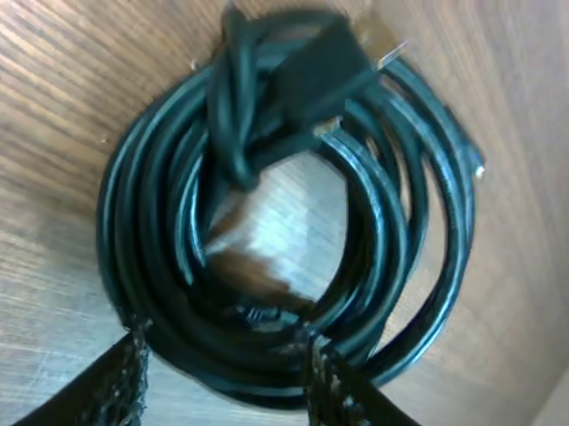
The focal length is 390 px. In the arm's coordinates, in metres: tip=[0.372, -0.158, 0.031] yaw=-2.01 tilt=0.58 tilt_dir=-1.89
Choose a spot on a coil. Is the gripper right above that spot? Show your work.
Coil: pixel (147, 241)
Where the gripper would land: (183, 306)
Offset right in the image ≈ -0.007 m
Offset up in the image ≈ 0.020 m
Image right, in the arm's axes = (cos(yaw), sin(yaw)) = (cos(-2.01), sin(-2.01)) = (-0.425, -0.905)
Image up, in the arm's axes = (-sin(yaw), cos(yaw)) = (0.905, -0.425)
Move = offset right × image right + offset up × image up = -0.007 × (-0.425, -0.905) + 0.020 × (0.905, -0.425) = (0.021, -0.002) m
Goal = tip + move = (0.372, -0.158) + (0.021, -0.002) = (0.393, -0.160) m
Length of the move = √(0.021² + (-0.002)²) = 0.021 m
Lined up (within 0.02 m)? 0.021 ≥ 0.02, so no
